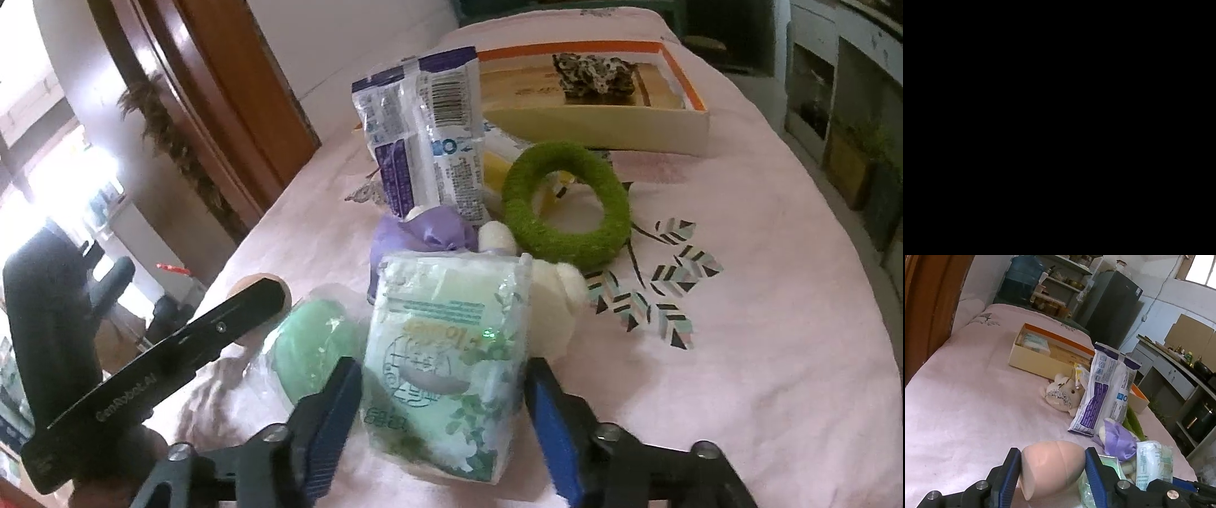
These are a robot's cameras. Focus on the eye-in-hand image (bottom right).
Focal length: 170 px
Q1. The pink bedspread seen at x=958, y=407 is how far from the camera?
A. 1030 millimeters
B. 146 millimeters
C. 281 millimeters
D. 538 millimeters
A1. B.

Q2. How far away from the viewer does the peach egg-shaped sponge seen at x=1055, y=472 sit?
A. 51 millimeters
B. 89 millimeters
C. 155 millimeters
D. 30 millimeters
A2. B.

Q3. Who's farther from the camera here, the spot at x=1014, y=310 or the spot at x=1156, y=385?
A. the spot at x=1014, y=310
B. the spot at x=1156, y=385
A3. B.

Q4. The spot at x=1081, y=320 — depth?
A. 1202 millimeters
B. 9905 millimeters
C. 2428 millimeters
D. 4904 millimeters
A4. C.

Q5. Give me the range from the camera to the spot at x=1019, y=322.
A. 875 millimeters
B. 580 millimeters
A5. B.

Q6. distance the peach egg-shaped sponge seen at x=1055, y=472 and the spot at x=1014, y=310
A. 798 millimeters
B. 5853 millimeters
C. 1550 millimeters
D. 3012 millimeters
A6. A.

Q7. distance camera the white plush bunny seen at x=1064, y=393
A. 205 millimeters
B. 108 millimeters
C. 387 millimeters
D. 57 millimeters
A7. A.

Q8. For my depth test, please say which of the spot at x=966, y=276 and the spot at x=972, y=324 is the farther object.
A. the spot at x=972, y=324
B. the spot at x=966, y=276
A8. A.

